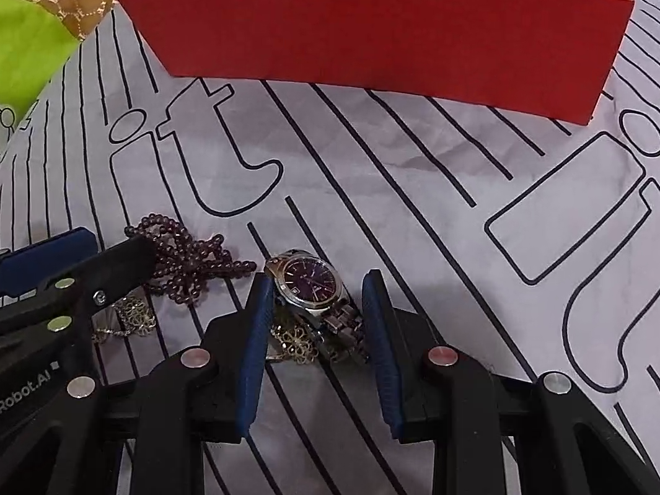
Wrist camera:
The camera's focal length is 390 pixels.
Prompt: Suppose I mirror this picture across its vertical axis. Would the box at (481, 32) then appear on the right or left?
Response: left

Prompt: To group a napkin with the box at (481, 32), which side of the photo, left or right, should it be placed on?
Response: right

